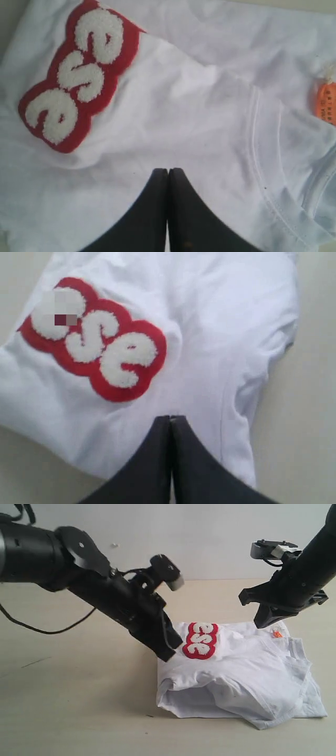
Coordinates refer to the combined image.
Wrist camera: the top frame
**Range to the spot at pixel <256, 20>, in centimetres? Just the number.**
22.3

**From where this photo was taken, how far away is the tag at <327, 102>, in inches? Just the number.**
8.5

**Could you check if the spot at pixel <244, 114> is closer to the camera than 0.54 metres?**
Yes.

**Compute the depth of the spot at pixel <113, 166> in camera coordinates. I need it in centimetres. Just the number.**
23.9

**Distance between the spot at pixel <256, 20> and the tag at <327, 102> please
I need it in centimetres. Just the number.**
9.0

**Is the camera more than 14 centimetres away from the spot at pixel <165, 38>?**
Yes.

